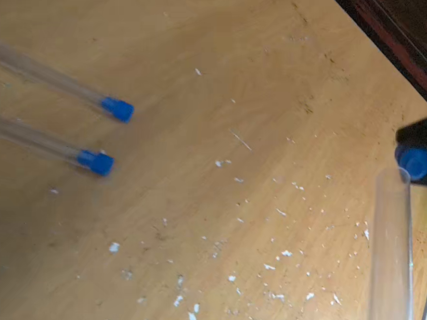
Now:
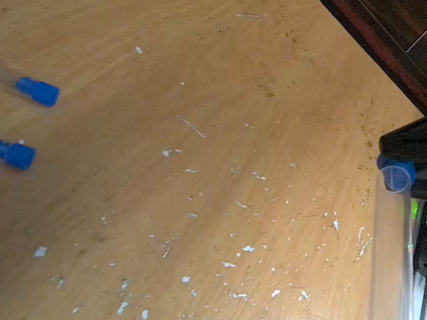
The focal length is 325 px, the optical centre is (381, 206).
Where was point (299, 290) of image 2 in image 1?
[331, 294]
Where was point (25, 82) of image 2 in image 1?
[108, 101]
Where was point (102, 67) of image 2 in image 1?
[168, 87]
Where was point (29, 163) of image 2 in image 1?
[108, 170]
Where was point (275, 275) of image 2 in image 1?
[310, 279]
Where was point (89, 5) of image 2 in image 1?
[159, 34]
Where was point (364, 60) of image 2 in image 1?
[396, 78]
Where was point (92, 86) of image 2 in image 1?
[159, 104]
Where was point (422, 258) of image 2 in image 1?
out of view
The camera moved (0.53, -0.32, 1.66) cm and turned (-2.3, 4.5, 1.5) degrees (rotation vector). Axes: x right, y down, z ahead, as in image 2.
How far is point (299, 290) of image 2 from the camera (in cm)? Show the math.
In image 1: (331, 294)
Lens distortion: small, but non-square pixels can throw off triangulation
Depth by eye ~ 34.9 cm
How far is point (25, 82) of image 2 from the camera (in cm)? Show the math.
In image 1: (108, 101)
Lens distortion: small, but non-square pixels can throw off triangulation
Depth by eye ~ 24.8 cm
